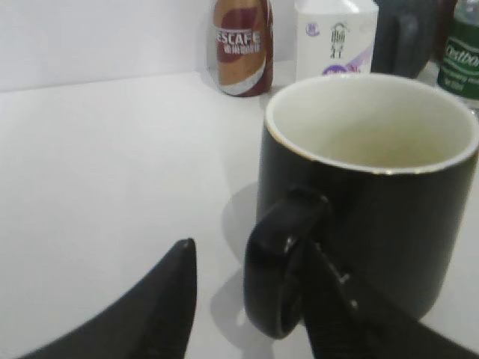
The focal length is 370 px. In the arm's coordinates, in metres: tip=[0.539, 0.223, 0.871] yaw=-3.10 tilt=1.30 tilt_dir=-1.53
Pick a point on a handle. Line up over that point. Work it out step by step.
Handle: at (281, 277)
Going straight down, the gripper lands at: (248, 275)
Gap right in the image ≈ 0.010 m
Gap up in the image ≈ -0.006 m
Image right, in the arm's axes = (cos(yaw), sin(yaw)) = (cos(-3.10), sin(-3.10)) = (-0.999, -0.042)
Image up, in the arm's axes = (-sin(yaw), cos(yaw)) = (0.042, -0.999)
Move = gap right * image right + gap up * image up = 0.010 * (-0.999, -0.042) + (-0.006) * (0.042, -0.999) = (-0.010, 0.006) m
Goal = tip + move = (0.539, 0.223) + (-0.010, 0.006) = (0.529, 0.229) m
Length of the move = sqrt((-0.010)^2 + 0.006^2) = 0.012 m
Lined up to begin with (within 0.02 m)? 0.012 < 0.02, so yes
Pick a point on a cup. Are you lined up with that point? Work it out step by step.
Cup: at (374, 188)
Going straight down, the gripper lands at: (248, 275)
Gap right in the image ≈ 0.040 m
Gap up in the image ≈ 0.011 m
Image right, in the arm's axes = (cos(yaw), sin(yaw)) = (cos(-3.10), sin(-3.10)) = (-0.999, -0.042)
Image up, in the arm's axes = (-sin(yaw), cos(yaw)) = (0.042, -0.999)
Move = gap right * image right + gap up * image up = 0.040 * (-0.999, -0.042) + 0.011 * (0.042, -0.999) = (-0.039, -0.013) m
Goal = tip + move = (0.539, 0.223) + (-0.039, -0.013) = (0.500, 0.210) m
Length of the move = sqrt((-0.039)^2 + (-0.013)^2) = 0.041 m
Lined up (within 0.02 m)? 0.041 >= 0.02, so no
